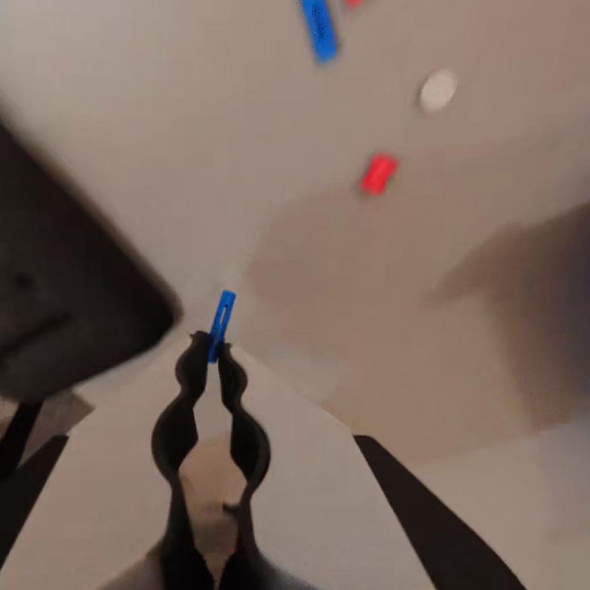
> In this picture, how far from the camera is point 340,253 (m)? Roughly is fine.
About 0.17 m.
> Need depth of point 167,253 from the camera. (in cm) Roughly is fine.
About 16 cm.
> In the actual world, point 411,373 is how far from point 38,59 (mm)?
About 167 mm.
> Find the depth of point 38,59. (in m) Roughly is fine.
About 0.13 m.
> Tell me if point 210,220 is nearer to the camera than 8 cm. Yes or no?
No.
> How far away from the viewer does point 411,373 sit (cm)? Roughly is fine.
About 20 cm.
